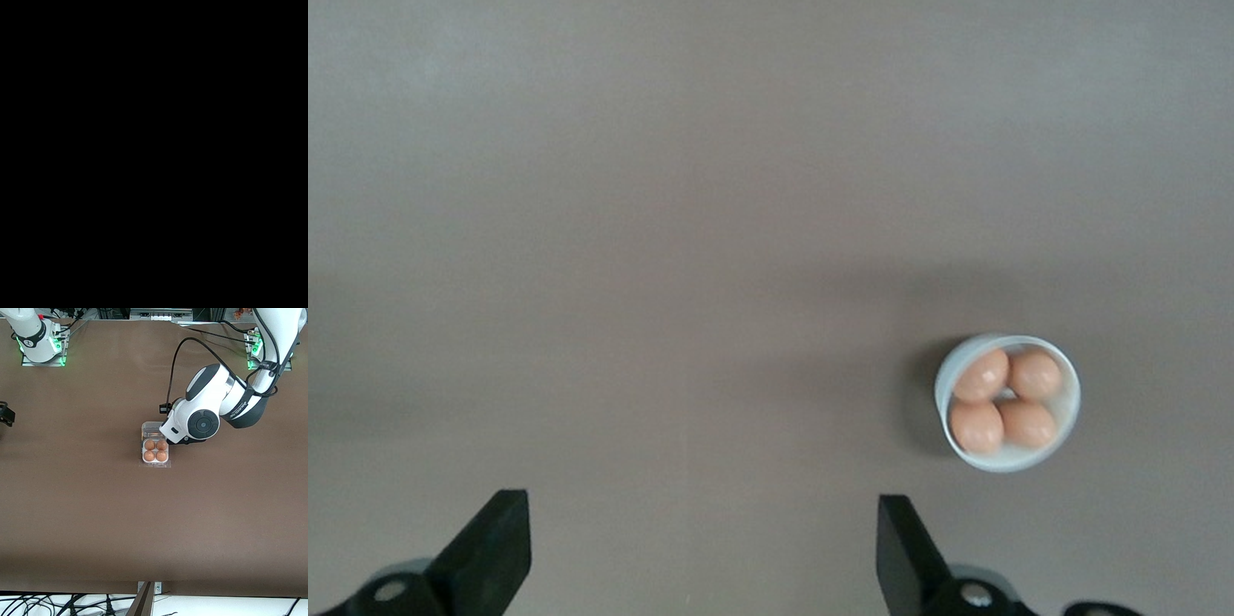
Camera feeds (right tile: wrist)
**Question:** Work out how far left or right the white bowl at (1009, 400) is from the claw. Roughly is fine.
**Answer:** 24 centimeters right.

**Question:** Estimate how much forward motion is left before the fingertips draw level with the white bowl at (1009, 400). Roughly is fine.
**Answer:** 34 centimeters.

